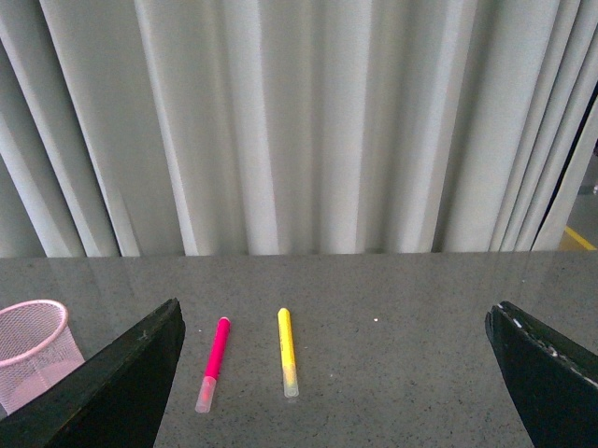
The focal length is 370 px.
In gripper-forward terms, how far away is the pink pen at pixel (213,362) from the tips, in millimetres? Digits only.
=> 224
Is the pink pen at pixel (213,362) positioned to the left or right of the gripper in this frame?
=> left
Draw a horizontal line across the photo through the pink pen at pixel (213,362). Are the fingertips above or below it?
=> above
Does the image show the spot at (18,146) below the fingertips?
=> no
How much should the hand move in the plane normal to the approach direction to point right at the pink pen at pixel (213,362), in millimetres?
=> left: 110; down: 287
